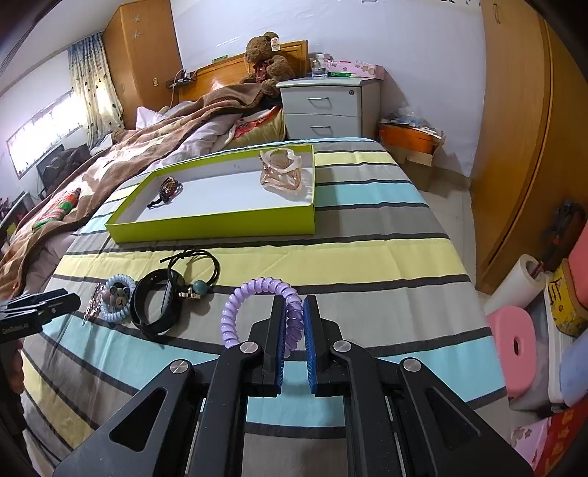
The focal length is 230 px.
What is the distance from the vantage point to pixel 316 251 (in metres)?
0.20

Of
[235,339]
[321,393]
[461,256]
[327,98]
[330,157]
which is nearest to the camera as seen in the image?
[321,393]

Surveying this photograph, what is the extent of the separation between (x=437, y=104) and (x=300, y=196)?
125.0cm

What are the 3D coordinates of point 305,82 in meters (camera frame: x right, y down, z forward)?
(0.057, -0.724, 0.805)

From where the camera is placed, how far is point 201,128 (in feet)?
2.48

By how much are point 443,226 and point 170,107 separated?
7.619 ft

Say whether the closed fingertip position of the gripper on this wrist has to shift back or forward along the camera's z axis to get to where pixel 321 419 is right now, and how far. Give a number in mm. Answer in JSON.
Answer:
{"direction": "back", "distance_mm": 27}

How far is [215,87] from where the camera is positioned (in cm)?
148.0

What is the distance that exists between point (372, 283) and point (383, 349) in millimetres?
53

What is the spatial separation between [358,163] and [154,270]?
29.8cm

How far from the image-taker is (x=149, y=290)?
18.4cm

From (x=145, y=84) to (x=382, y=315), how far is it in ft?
8.03

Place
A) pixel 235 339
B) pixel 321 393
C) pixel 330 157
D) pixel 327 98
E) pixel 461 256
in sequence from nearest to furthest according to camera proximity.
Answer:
pixel 321 393
pixel 235 339
pixel 330 157
pixel 461 256
pixel 327 98

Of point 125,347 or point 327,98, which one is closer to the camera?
point 125,347

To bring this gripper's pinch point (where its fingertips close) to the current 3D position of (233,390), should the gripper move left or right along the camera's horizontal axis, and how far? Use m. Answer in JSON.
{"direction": "left", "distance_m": 0.019}

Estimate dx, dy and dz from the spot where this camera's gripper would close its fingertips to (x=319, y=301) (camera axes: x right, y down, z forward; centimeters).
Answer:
(1.9, 0.3, 3.1)

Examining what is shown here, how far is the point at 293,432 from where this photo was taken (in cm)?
9.8

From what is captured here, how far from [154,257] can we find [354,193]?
0.24m

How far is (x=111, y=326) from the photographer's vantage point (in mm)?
157

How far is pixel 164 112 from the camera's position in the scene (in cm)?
161.6

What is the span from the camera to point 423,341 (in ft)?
0.41

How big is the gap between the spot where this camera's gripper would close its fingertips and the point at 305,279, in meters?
0.05

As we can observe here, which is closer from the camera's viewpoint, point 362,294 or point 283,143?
point 362,294

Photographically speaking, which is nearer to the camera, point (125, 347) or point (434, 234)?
point (125, 347)

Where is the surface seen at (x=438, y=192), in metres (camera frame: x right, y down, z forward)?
(0.825, -0.303, 1.055)

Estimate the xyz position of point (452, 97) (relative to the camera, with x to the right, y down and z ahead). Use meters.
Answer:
(0.875, -0.820, 0.795)

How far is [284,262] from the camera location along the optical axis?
191 millimetres
